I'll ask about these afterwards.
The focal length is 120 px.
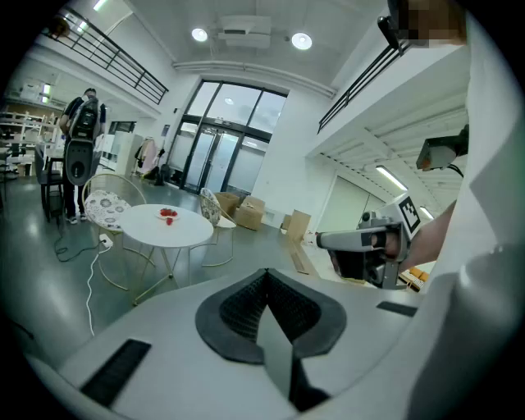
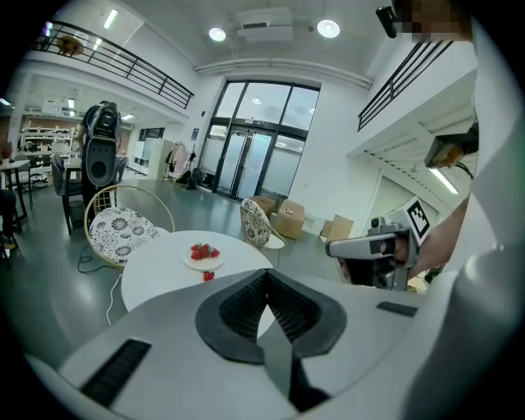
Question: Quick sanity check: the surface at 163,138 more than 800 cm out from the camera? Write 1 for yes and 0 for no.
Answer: 0

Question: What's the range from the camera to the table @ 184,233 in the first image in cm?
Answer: 53 cm

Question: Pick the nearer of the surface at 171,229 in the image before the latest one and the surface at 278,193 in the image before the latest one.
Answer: The surface at 171,229 in the image before the latest one

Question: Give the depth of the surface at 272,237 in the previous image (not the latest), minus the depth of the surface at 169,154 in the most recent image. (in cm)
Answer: -59 cm

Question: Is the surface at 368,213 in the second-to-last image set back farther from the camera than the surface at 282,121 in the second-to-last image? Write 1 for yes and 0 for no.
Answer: 0

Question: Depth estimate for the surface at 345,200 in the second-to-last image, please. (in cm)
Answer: 391 cm

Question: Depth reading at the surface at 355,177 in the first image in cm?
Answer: 374 cm

